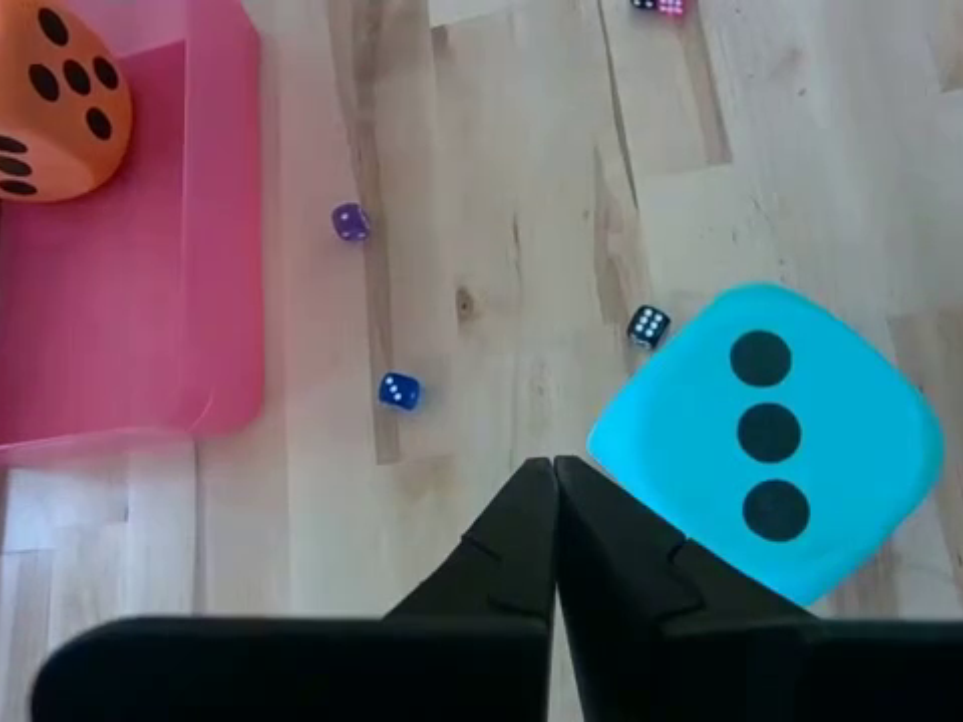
The arm's lateral step to align the jaws with the teal die is 6.6 cm to the right.
Along the gripper's pointing direction, the teal die lies ahead of the fingertips by 6.8 cm.
